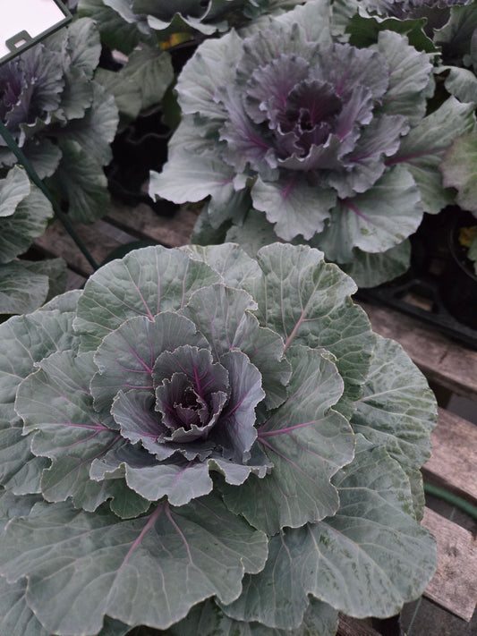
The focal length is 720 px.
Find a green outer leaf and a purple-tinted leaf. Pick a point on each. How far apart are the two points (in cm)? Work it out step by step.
Green outer leaf: at (346, 553), depth ≈ 51.3 cm
Purple-tinted leaf: at (298, 450), depth ≈ 52.4 cm
Gap across the image ≈ 7.9 cm
Depth gap = 52.4 - 51.3 = 1.1 cm
Straight-line distance = sqrt(gap across the image^2 + depth gap^2) = sqrt(7.9^2 + 1.1^2) = 8.0 cm
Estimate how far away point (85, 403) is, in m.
0.548
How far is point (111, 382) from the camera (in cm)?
53.7
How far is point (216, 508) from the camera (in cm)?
54.2
